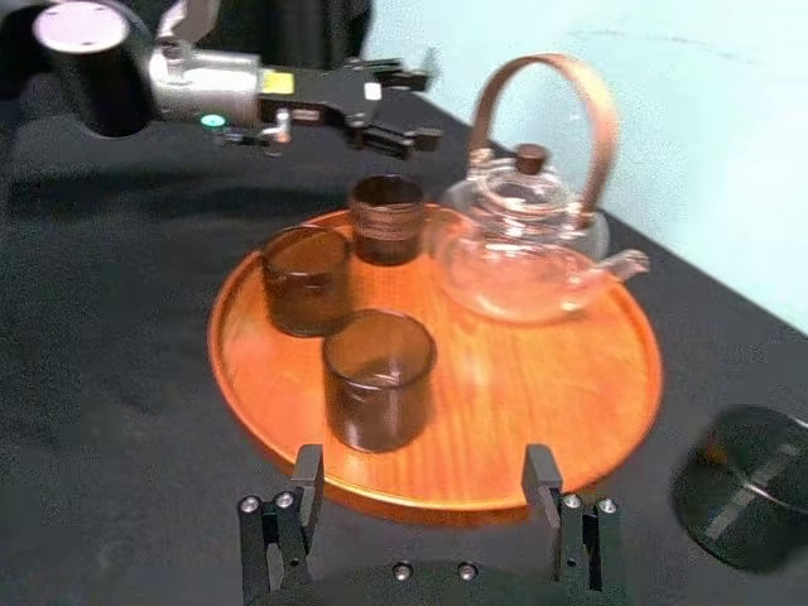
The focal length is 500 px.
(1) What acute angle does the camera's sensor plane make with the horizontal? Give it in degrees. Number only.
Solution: 52
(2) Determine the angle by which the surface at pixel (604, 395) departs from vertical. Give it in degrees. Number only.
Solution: 89
